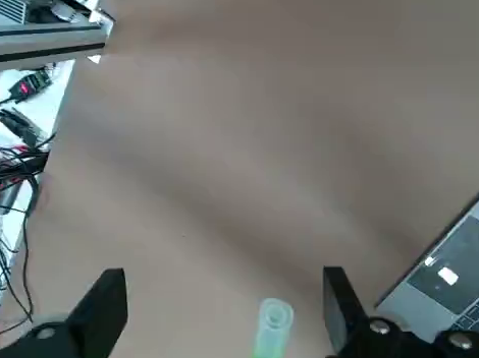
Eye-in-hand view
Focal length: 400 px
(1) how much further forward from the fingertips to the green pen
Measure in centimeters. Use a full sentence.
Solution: To be level with the green pen, the gripper must still advance 1.0 centimeters.
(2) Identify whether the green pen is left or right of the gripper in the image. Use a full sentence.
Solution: With respect to the fingers, the green pen is located on the right.
